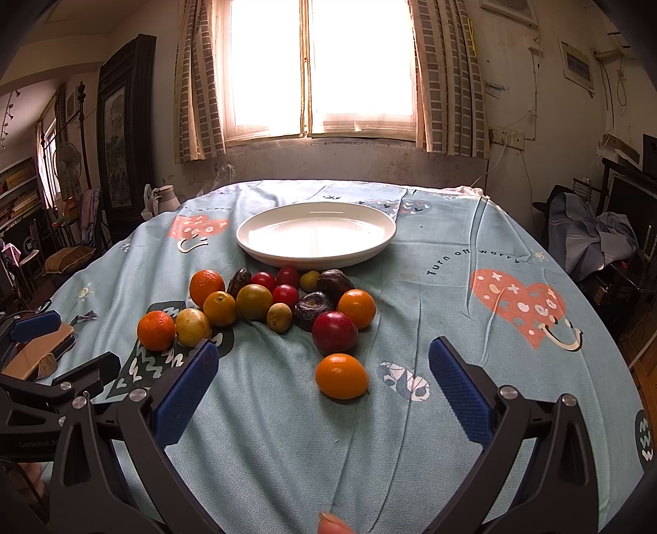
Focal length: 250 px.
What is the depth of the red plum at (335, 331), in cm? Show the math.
Actual span ≈ 3.9 cm
Endpoints: (312, 336), (357, 328)
Span in pixels = √((357 - 312)² + (336 - 328)²) = 46 px
Distance = focal length × actual span / span in pixels = 250 × 3.9 / 46 = 21.2 cm
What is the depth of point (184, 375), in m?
0.077
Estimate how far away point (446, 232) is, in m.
0.408
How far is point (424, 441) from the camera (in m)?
0.136
